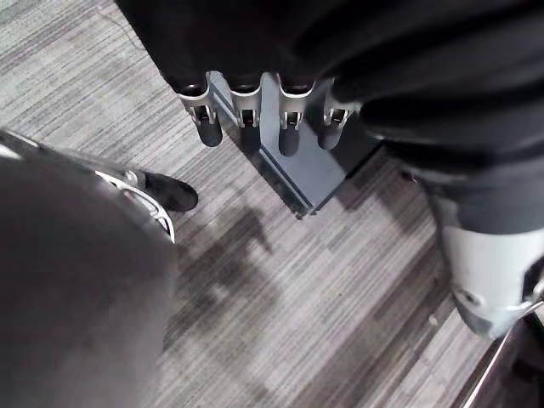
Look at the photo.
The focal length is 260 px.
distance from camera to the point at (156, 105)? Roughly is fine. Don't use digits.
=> Fifty-five centimetres
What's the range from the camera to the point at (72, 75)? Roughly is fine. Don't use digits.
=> Fifty-one centimetres
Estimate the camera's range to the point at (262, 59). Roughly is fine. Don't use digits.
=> Eight centimetres
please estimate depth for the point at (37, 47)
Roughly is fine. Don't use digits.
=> Forty-nine centimetres
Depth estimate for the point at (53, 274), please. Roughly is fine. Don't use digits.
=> Twelve centimetres
